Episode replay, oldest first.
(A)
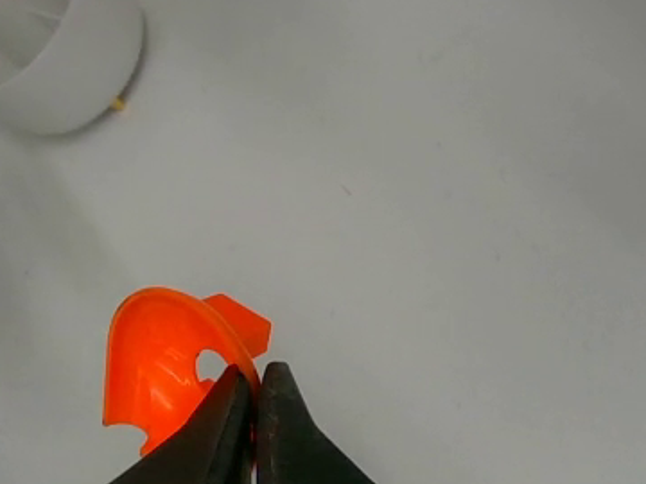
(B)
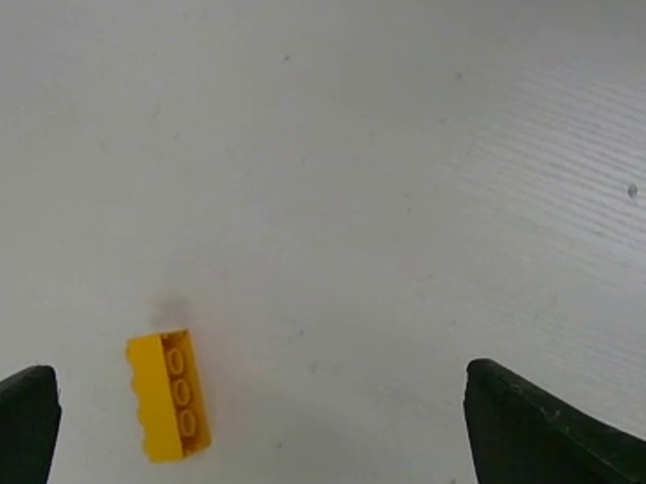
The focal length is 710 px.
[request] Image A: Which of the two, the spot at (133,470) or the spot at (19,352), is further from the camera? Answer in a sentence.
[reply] The spot at (19,352) is the more distant one.
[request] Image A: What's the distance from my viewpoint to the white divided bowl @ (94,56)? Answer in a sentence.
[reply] The camera is 512 mm from the white divided bowl @ (94,56).
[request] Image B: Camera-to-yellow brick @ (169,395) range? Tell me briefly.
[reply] 341 mm.
